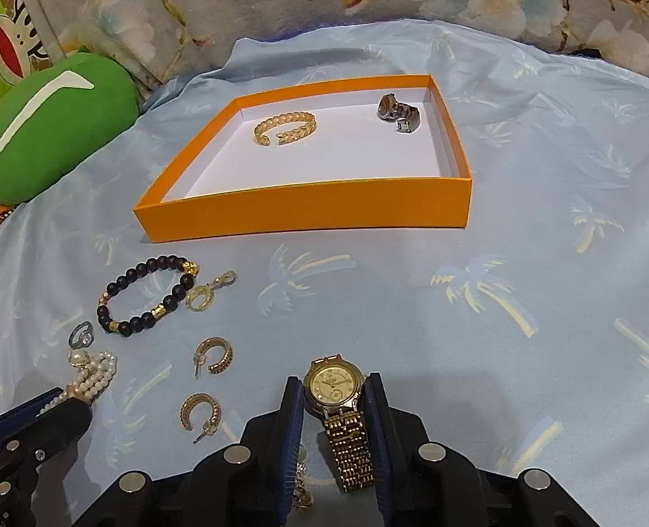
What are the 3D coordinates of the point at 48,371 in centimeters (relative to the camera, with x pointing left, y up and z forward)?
(17.4, -6.0, 15.8)

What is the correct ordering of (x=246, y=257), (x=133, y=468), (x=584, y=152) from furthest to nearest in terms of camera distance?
1. (x=584, y=152)
2. (x=246, y=257)
3. (x=133, y=468)

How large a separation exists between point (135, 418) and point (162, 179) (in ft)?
0.565

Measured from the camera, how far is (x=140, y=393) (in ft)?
0.456

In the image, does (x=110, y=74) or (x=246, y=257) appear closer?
(x=246, y=257)

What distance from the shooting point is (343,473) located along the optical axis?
0.098 m

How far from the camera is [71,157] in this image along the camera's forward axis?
44.4 cm

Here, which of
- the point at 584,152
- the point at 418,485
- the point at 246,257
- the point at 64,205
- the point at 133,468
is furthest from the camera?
the point at 64,205

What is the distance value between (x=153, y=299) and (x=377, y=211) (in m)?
0.136

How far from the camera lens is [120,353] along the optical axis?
15.9 cm

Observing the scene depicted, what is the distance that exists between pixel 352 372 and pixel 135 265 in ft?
0.553

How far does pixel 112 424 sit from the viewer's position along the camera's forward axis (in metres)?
0.128

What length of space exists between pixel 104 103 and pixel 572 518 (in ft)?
2.258

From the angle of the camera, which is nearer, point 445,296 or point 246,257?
point 445,296

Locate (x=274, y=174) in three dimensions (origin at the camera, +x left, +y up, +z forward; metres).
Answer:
(0.038, 0.068, 0.257)

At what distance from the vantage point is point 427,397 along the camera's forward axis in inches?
4.62

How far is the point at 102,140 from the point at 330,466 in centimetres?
59.3

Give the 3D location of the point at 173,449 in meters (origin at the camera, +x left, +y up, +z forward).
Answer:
(0.062, -0.074, 0.117)

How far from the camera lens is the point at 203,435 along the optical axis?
0.120 m

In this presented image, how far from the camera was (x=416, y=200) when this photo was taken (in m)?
0.172

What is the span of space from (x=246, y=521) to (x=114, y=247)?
24.0 cm

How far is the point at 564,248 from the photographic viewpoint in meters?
0.155

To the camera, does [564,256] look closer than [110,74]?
Yes
